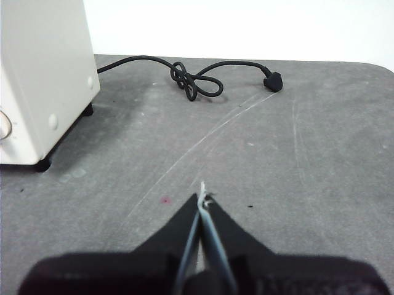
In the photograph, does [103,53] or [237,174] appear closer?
[237,174]

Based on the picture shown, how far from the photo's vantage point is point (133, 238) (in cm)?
24.9

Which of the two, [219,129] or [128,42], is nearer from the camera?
[219,129]

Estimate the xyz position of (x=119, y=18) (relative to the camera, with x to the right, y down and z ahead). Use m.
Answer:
(-0.196, -0.305, 0.661)

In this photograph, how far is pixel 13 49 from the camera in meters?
0.245

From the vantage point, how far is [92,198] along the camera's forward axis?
0.288 m

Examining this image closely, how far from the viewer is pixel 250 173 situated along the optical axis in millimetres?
327

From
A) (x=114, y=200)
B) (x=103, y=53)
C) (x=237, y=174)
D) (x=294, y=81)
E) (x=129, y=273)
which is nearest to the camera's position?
(x=129, y=273)

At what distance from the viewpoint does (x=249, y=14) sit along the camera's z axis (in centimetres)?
63.2

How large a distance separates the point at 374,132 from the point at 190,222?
0.402 m

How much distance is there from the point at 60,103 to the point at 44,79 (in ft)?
0.132

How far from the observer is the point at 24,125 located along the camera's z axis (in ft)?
0.870

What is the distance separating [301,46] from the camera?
659 mm

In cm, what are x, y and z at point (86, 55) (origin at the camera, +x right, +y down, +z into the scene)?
(-15.9, -12.6, 38.6)

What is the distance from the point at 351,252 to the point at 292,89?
362 mm

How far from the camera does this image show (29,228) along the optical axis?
255 mm

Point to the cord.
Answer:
(193, 76)

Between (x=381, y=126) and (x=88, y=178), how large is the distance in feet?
1.377
